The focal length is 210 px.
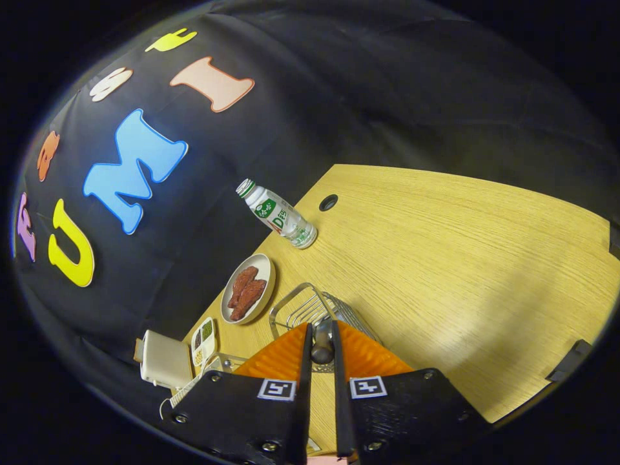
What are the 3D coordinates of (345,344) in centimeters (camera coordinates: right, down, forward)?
(1.9, 7.4, 10.4)

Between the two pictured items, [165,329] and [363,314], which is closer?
[363,314]

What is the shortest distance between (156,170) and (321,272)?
0.551 meters

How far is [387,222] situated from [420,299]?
15.5 cm

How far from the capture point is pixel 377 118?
1.797ft

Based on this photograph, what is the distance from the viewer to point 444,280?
195mm

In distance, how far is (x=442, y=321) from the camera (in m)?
0.167

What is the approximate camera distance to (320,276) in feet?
1.133

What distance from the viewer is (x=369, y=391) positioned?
0.056m

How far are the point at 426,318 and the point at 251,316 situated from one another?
12.64 inches

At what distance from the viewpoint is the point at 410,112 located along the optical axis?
1.484ft

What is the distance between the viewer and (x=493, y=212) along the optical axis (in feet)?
0.620

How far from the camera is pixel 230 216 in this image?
1.925 ft

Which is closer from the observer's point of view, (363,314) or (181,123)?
(363,314)

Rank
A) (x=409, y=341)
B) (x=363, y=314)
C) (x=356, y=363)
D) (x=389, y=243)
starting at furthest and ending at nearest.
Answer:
(x=389, y=243), (x=363, y=314), (x=409, y=341), (x=356, y=363)

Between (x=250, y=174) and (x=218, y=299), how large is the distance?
445mm

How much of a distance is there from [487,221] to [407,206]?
5.34 inches

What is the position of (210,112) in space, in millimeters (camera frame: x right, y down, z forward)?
(-289, -395, 464)

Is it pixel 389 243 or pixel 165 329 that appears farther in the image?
pixel 165 329

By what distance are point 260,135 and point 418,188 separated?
1.516ft

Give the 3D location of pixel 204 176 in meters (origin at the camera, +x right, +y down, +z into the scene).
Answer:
(-0.299, -0.182, 0.527)

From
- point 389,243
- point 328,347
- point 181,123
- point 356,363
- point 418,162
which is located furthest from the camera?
point 418,162

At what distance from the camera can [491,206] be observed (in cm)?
19.4
